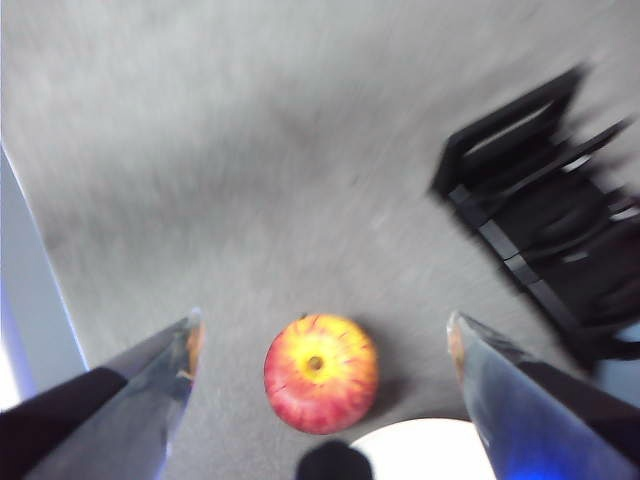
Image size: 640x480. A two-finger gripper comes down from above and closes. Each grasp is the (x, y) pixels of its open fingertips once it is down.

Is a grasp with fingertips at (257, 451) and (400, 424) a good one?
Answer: No

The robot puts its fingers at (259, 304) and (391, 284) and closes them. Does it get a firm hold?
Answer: No

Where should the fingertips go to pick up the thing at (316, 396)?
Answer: [[257, 412], [385, 342]]

